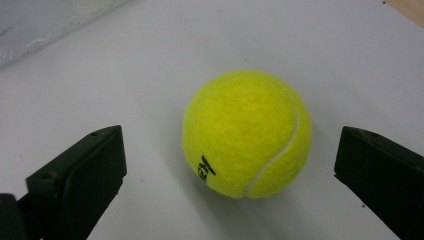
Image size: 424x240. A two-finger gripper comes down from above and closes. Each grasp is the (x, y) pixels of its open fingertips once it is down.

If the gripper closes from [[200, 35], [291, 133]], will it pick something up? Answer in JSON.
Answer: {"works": false, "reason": "finger_hits_object"}

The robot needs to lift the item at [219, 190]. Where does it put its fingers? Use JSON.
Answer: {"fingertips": [[169, 115], [321, 166]]}

